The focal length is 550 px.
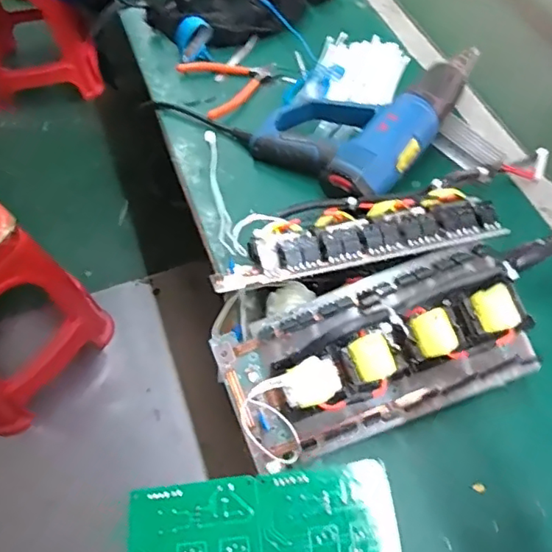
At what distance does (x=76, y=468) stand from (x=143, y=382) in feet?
0.852

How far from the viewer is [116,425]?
1427 millimetres

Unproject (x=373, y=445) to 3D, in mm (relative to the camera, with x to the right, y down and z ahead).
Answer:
(93, 162, 530)

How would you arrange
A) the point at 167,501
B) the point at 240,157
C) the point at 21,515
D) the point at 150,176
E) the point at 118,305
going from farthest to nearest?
the point at 150,176
the point at 118,305
the point at 21,515
the point at 240,157
the point at 167,501

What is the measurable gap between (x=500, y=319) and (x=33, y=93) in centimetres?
177.4

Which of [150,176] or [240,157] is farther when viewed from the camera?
[150,176]

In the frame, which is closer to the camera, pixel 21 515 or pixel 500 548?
pixel 500 548

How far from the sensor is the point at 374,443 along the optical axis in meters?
0.532

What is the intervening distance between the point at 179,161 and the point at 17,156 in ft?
4.097

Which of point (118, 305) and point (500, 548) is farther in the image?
point (118, 305)

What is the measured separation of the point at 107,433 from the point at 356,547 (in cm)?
115.4

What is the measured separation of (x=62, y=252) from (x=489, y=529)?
4.333 feet

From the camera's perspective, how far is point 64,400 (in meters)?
1.380

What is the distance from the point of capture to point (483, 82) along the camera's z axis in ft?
3.540

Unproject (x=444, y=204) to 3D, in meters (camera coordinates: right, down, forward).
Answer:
(0.174, -0.073, 0.572)

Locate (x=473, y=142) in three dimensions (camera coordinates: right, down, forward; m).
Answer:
(0.260, -0.176, 0.730)

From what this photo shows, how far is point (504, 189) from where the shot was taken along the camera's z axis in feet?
2.265

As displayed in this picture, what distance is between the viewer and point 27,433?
1329 mm

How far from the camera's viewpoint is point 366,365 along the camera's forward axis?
505 millimetres

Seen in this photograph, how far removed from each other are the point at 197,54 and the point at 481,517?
2.375ft

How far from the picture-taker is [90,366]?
1.409 m

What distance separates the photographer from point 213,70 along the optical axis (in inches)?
32.96

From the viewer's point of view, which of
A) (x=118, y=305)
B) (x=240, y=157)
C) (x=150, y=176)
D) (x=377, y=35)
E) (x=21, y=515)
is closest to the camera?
(x=240, y=157)
